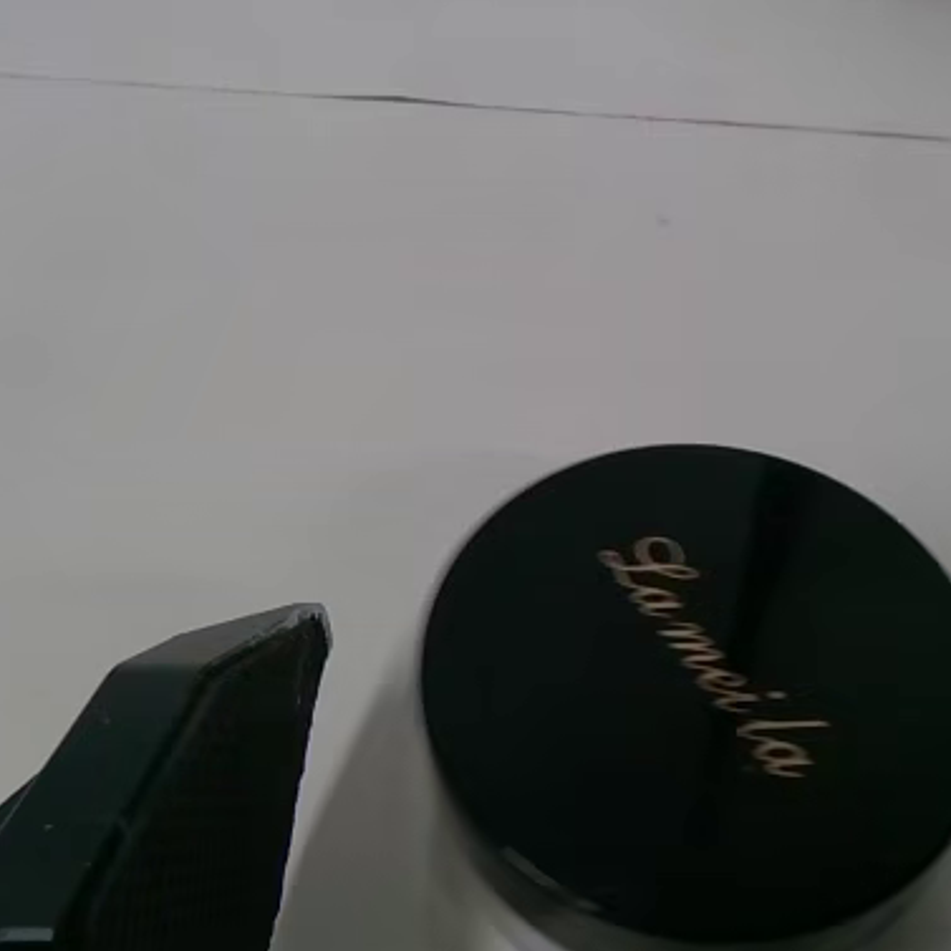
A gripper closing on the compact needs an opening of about 5.3 cm.
